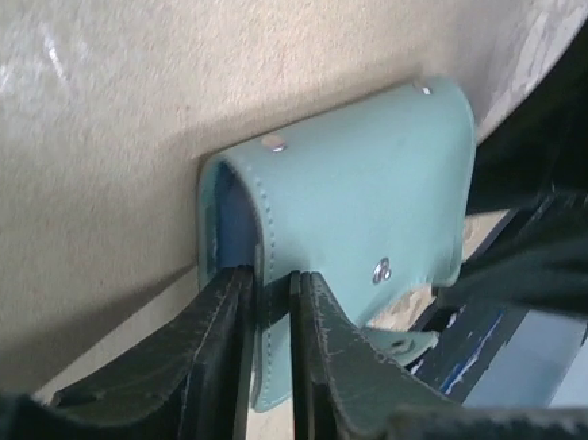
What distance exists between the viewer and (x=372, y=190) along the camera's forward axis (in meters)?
0.17

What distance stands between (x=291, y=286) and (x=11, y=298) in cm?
5.9

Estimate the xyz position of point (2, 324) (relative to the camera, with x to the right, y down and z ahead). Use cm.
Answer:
(-5.8, 2.1, 11.7)

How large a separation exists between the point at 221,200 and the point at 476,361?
0.34 m

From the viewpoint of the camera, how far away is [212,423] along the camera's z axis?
8.1 cm

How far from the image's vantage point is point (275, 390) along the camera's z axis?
16.4 centimetres

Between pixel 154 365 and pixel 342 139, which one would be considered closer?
pixel 154 365

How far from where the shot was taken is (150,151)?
0.13 metres

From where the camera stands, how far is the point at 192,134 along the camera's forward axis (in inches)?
5.39

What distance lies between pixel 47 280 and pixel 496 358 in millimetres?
439

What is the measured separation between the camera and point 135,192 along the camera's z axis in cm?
13.1

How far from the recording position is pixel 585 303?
0.21 m

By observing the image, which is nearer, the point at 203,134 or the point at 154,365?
the point at 154,365

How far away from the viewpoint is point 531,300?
0.712ft

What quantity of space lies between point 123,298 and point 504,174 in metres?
0.16

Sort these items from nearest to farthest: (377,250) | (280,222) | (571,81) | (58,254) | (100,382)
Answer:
(100,382) → (58,254) → (280,222) → (377,250) → (571,81)

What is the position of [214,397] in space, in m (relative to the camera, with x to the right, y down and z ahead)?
(-0.011, 0.025, 0.083)

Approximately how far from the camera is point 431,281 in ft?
0.70

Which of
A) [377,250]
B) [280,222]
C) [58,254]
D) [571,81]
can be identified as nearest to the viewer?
[58,254]

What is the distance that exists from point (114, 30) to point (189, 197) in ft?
0.15

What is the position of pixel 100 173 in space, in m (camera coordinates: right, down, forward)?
(-0.040, -0.010, 0.121)

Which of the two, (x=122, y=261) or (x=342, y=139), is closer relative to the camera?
(x=122, y=261)

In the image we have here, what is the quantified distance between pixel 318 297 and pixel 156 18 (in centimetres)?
6.5
